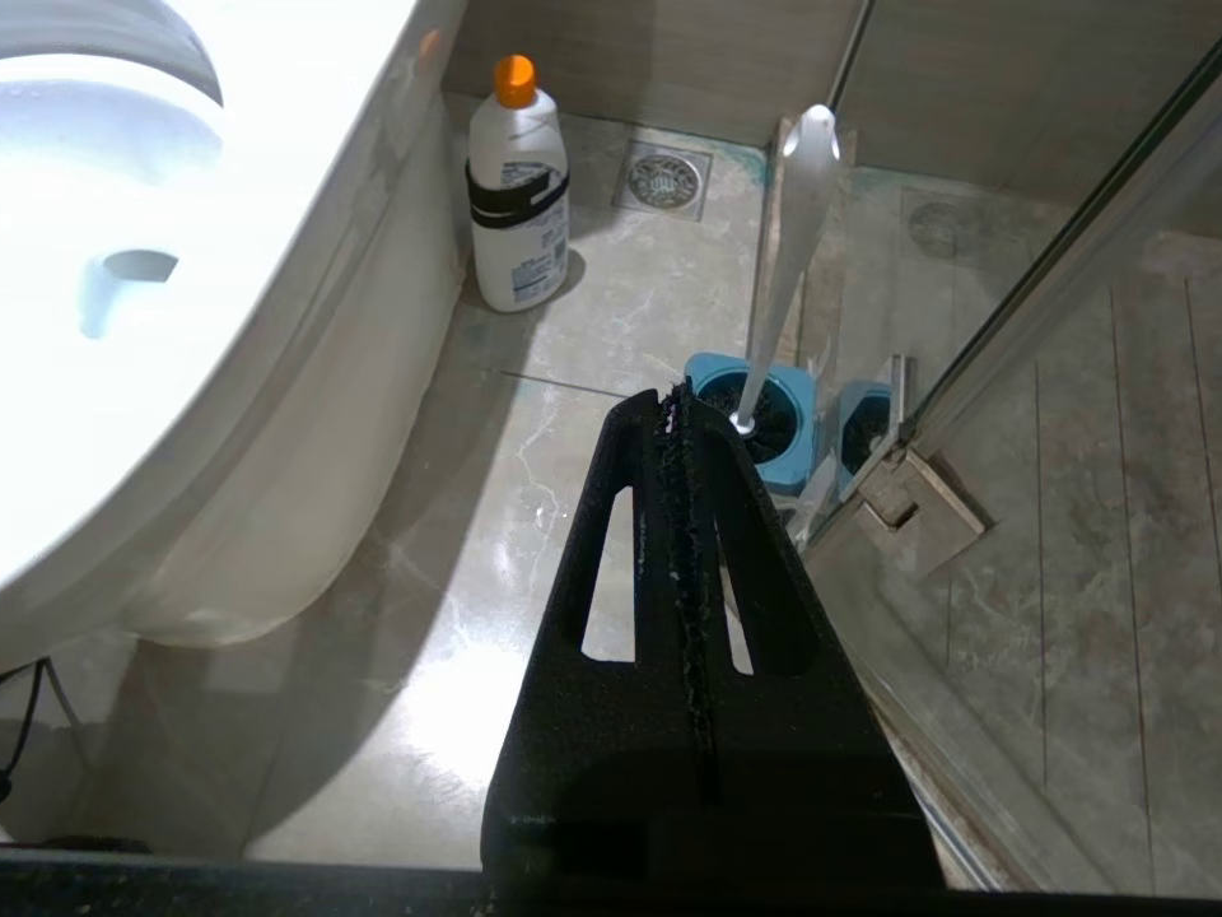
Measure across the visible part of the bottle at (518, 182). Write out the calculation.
Real size ≈ 8.6 cm
Edge pixels: (465, 188), (569, 178)
Apparent size = √((569 − 465)² + (188 − 178)²) = 104 px
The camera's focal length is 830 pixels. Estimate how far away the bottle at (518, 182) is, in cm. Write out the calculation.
Depth = focal length × real size / apparent size = 830 × 8.6 / 104 = 68.6 cm
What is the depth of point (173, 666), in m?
0.661
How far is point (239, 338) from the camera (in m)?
0.346
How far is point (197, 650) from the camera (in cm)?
66.4
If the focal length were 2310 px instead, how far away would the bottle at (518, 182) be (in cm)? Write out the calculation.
Depth = focal length × real size / apparent size = 2310 × 8.6 / 104 = 191.0 cm
